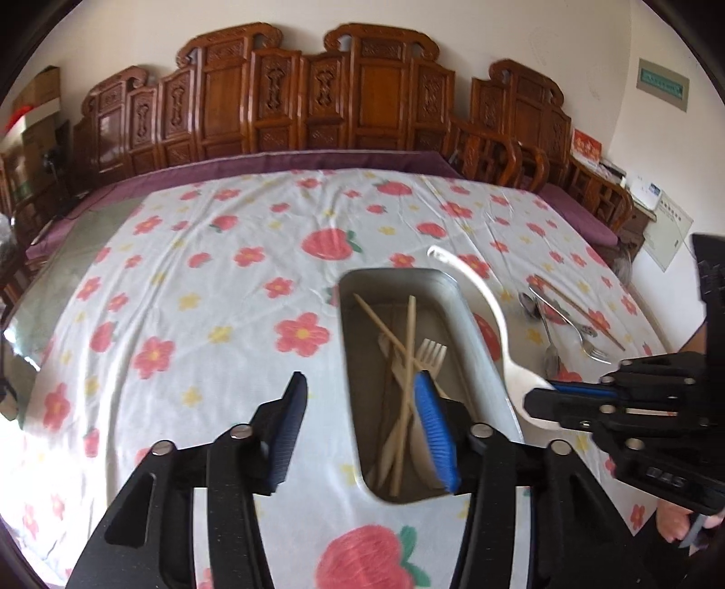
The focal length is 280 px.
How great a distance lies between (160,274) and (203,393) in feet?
0.708

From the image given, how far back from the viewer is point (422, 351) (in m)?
0.253

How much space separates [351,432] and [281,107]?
1271 mm

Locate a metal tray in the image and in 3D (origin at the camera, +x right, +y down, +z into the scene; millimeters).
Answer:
(394,276), at (33, -33, 281)

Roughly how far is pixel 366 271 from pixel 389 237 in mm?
161

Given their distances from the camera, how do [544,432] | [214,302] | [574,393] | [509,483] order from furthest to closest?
[214,302], [544,432], [574,393], [509,483]

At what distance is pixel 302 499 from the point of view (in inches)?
6.77

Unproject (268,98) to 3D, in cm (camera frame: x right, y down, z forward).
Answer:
(-40.6, -91.0, 90.5)

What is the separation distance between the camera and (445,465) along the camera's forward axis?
7.0 centimetres

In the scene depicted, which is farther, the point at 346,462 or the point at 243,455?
the point at 346,462

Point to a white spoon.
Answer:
[500, 319]

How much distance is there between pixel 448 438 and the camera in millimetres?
75

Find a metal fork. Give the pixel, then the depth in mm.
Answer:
[593, 351], 289 mm

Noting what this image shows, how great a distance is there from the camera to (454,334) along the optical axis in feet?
0.907

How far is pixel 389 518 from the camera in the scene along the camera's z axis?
16.7 centimetres

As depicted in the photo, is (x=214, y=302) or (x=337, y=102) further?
(x=337, y=102)

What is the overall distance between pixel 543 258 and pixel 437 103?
3.365 feet

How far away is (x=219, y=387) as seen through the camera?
0.228m

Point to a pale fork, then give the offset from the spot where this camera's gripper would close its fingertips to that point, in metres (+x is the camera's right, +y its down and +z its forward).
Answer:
(430, 358), offset (0.064, 0.011, 0.120)

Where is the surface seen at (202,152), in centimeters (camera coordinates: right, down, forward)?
(-73.5, -72.2, 98.4)

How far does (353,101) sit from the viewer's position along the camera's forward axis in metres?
0.968
